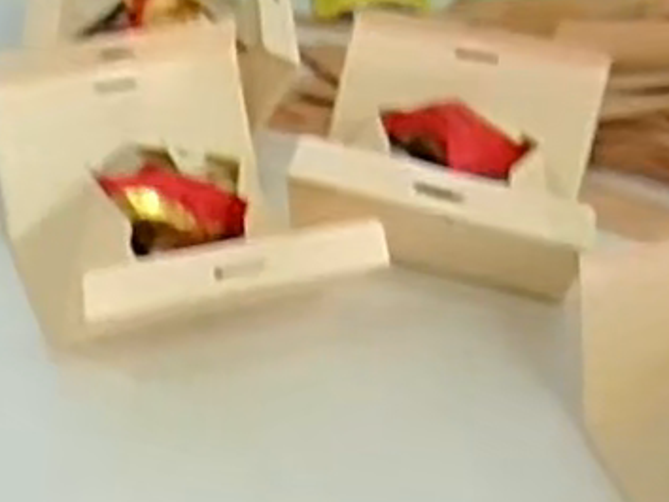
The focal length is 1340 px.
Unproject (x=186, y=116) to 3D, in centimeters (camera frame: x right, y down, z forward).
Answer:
(-7.1, -6.5, 63.4)

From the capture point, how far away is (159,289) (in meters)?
0.51

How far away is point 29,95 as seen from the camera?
23.93 inches

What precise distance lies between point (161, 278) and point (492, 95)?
0.24m

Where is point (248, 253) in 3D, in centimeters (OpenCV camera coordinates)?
(-3.4, 0.1, 52.2)

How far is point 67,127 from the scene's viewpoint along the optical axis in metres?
0.61

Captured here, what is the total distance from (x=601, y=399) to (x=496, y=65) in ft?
0.65

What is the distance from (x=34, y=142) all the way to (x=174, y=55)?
0.268ft

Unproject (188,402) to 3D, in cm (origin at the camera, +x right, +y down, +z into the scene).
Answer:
(-6.2, 6.5, 56.8)

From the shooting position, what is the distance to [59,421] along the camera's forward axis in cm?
54.9

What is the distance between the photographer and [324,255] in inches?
20.98

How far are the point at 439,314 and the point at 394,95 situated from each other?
12.8 centimetres

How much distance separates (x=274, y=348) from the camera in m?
0.59

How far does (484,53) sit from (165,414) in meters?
0.25

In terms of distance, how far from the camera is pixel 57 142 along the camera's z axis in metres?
0.61

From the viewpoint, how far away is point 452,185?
565 millimetres

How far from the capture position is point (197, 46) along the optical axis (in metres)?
0.64

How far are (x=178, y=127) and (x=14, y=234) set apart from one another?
3.71 inches
